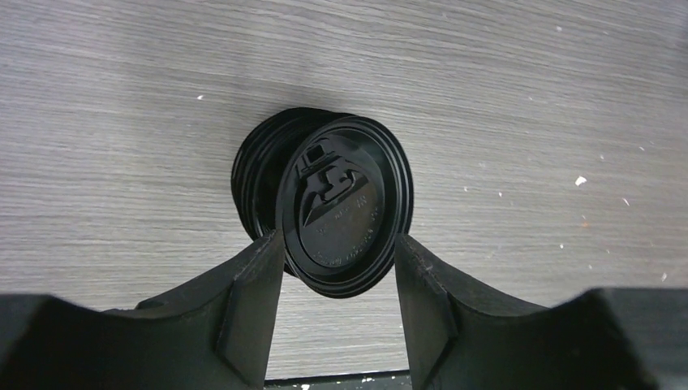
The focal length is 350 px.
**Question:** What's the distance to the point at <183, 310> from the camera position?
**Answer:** 6.7 centimeters.

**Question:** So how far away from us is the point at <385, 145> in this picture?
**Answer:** Close to 19.2 centimeters.

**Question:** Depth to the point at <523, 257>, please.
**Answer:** Somewhere near 31.8 centimeters.

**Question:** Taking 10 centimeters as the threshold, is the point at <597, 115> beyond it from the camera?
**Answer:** Yep.

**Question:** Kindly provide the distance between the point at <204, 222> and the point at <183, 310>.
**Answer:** 18.0 centimeters

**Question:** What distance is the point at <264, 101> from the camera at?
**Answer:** Its depth is about 22.3 centimeters.

